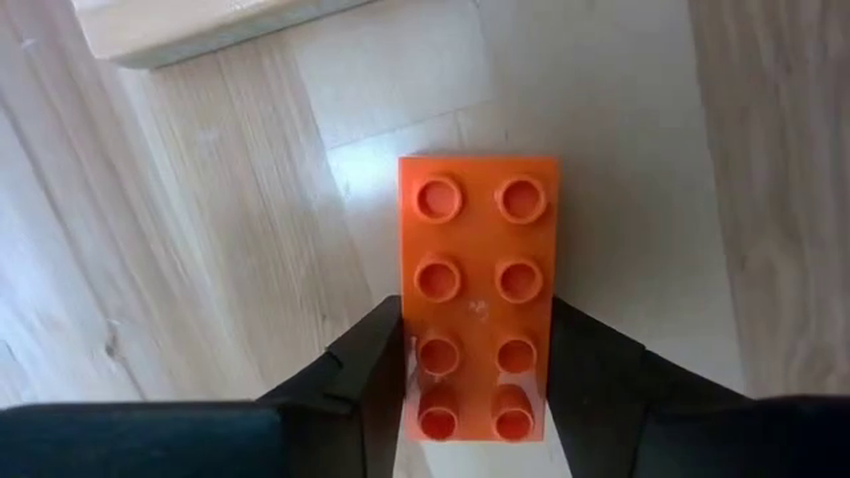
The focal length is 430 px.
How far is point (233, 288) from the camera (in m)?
0.113
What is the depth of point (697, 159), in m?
0.098
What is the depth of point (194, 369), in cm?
12.0
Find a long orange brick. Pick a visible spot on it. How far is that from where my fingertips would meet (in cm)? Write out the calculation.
Where the fingertips would meet: at (469, 318), depth ~ 11.0 cm
Long orange brick: at (478, 299), depth ~ 8.9 cm
Ahead = object depth - fingertip depth = 8.9 - 11.0 = -2.1 cm
Right of the fingertips ~ 0.0 cm
Down from the fingertips ~ -0.7 cm
Straight-line distance = sqrt(ahead**2 + right**2 + down**2) = sqrt((-2.1)**2 + 0.0**2 + (-0.7)**2) = 2.2 cm
